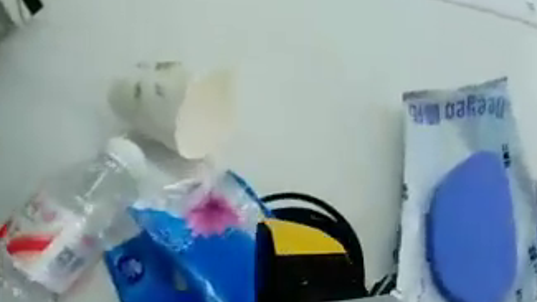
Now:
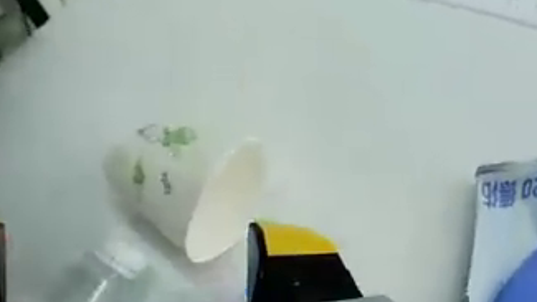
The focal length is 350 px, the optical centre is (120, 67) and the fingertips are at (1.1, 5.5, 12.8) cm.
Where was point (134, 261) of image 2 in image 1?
[134, 156]
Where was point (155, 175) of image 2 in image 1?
[149, 89]
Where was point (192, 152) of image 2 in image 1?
[178, 71]
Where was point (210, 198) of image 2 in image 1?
[193, 100]
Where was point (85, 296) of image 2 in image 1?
[96, 181]
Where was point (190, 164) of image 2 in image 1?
[177, 79]
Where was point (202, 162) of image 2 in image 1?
[185, 74]
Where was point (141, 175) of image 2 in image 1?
[139, 91]
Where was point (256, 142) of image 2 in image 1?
[227, 70]
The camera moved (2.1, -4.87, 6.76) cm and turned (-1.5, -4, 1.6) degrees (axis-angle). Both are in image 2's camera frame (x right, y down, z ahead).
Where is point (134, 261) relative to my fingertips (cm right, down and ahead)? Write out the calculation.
In image 1: (134, 156)
Lens distortion: too large to triangulate
Depth by eye ≈ 16.7 cm
Right of the camera ≈ 0.8 cm
Down from the camera ≈ 10.5 cm
Offset = (right, down, depth) − fingertips = (0.8, 10.5, 16.7) − (1.1, 5.5, 12.8) = (-0.3, 5.0, 3.9) cm
Would the fingertips close on that exact spot? no
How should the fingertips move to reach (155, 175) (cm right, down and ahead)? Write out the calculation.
In image 1: (149, 89)
Lens distortion: small
With the camera's turn undone = (149, 89) rotated by (1.5, 4, -1.6) degrees = (174, 79)
Disparity in y = 79 − 175 = -96 px
Pixels from centre = 79 − 67 = 12 px
Depth = (focal length × move down − pixels from centre × move ahead) ÷ disparity = (350 × (-4.87) − 12 × 6.76) ÷ (-96) = (-1704.5 − 81.12) ÷ (-96) = -1785.62 ÷ (-96) = 18.6 cm
Right of the camera ≈ 1.9 cm
Down from the camera ≈ 5.9 cm
Offset = (right, down, depth) − fingertips = (1.9, 5.9, 18.6) − (1.1, 5.5, 12.8) = (0.8, 0.4, 5.8) cm
Would the fingertips close on that exact spot? no
